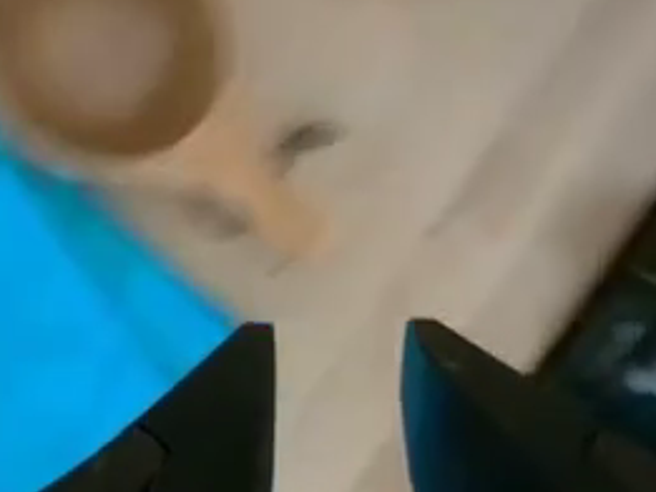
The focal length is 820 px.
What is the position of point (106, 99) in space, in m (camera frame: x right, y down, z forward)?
(-0.089, -0.059, 0.317)

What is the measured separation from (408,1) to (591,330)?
0.189 metres

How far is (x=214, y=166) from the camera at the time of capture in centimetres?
34.0

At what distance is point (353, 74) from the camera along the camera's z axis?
1.153 ft

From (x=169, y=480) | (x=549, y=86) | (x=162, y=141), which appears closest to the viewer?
(x=169, y=480)

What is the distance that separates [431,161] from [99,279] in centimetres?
15.6

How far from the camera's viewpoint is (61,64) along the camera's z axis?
30.9 cm

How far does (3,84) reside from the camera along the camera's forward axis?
0.990ft

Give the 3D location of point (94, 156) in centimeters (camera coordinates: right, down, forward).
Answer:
(-8.8, -3.4, 29.9)

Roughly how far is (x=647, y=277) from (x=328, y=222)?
0.170m

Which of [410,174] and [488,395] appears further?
[410,174]

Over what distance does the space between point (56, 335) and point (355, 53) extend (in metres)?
0.172

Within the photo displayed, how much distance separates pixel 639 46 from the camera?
397mm

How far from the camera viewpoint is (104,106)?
0.317 m

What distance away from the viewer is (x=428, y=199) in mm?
376

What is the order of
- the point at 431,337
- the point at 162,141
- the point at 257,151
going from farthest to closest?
the point at 257,151 → the point at 162,141 → the point at 431,337

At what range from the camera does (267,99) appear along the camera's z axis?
34.1 centimetres

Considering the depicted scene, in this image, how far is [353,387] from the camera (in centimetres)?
38.3

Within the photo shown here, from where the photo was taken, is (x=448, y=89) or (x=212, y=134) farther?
(x=448, y=89)

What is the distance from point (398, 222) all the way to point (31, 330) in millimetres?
166

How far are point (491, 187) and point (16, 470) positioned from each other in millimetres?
244

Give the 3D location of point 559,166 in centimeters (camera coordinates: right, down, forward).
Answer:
(10.9, -3.8, 39.6)
